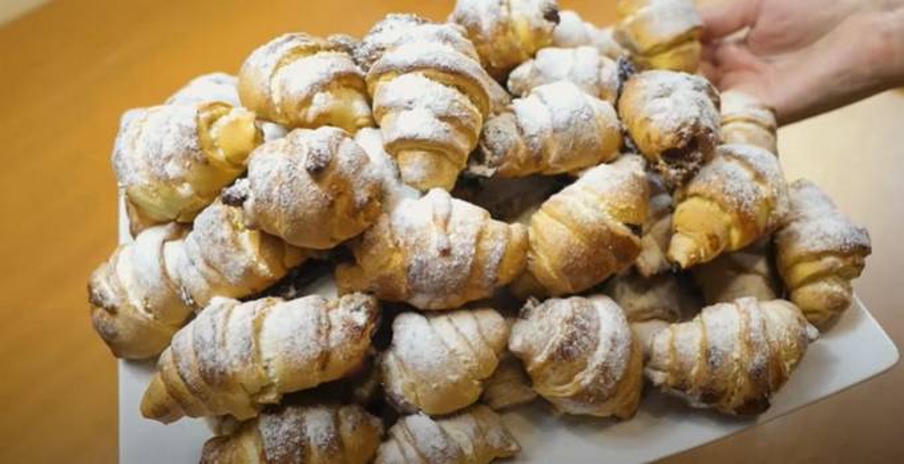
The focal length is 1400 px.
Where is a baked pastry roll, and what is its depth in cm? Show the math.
Position in the image: (258, 355)
Opposite edges: (144, 395), (378, 315)
Size in pixels = sqrt((378 - 144)**2 + (395 - 315)**2) = 247 px
Actual size ~ 9.8 cm
Depth = focal length * actual size / size in pixels = 1400 * 9.8 / 247 = 55.5 cm
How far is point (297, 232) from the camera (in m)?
0.56
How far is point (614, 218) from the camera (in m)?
0.59
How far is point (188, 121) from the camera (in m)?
0.60
